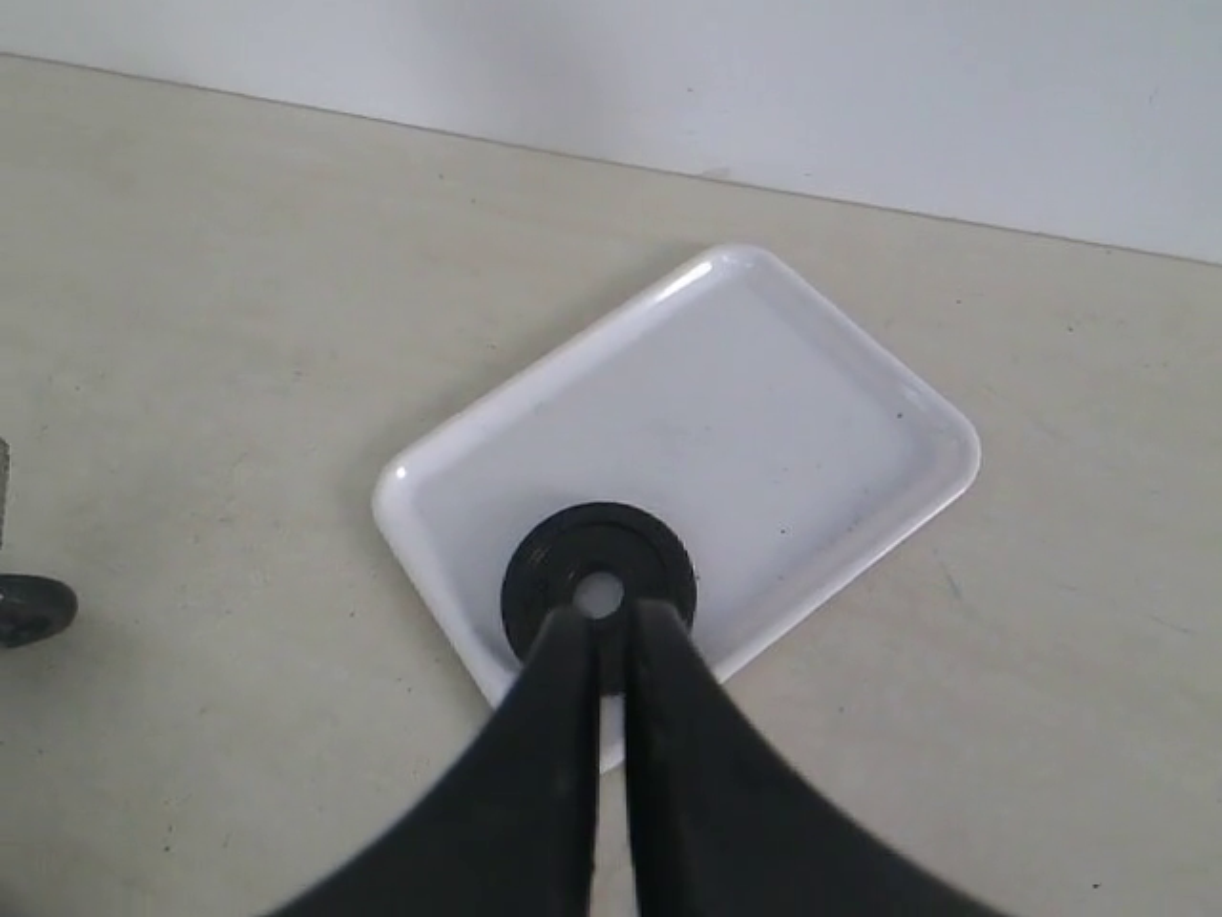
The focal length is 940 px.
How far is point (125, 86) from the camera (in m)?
0.747
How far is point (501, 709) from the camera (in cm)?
9.0
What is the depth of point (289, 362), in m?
0.572
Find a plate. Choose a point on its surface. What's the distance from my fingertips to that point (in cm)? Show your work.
Where the fingertips would meet: at (603, 668), depth ≈ 12.0 cm
Plate: at (575, 545), depth ≈ 46.6 cm
Forward = object depth − fingertip depth = 46.6 − 12.0 = 34.6 cm
Right of the fingertips ≈ -1.5 cm
Down from the fingertips ≈ 3.1 cm
Straight-line distance = √(forward² + right² + down²) = √(34.6² + (-1.5)² + 3.1²) = 34.8 cm
